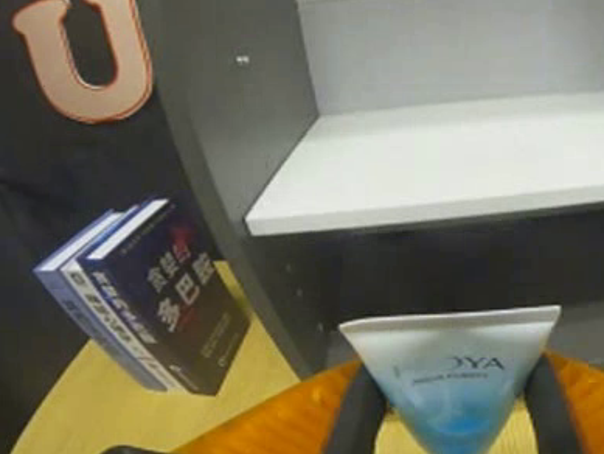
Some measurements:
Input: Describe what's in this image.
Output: A gripper with orange parts holds a white and blue tube in front of a grey shelving unit with a white shelf, with some books standing on a wood-coloured surface to the left and a letter U on the dark wall above them.
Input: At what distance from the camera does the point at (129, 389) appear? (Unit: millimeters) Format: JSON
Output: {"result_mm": 603}
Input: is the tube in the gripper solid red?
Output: No, it's white and blue.
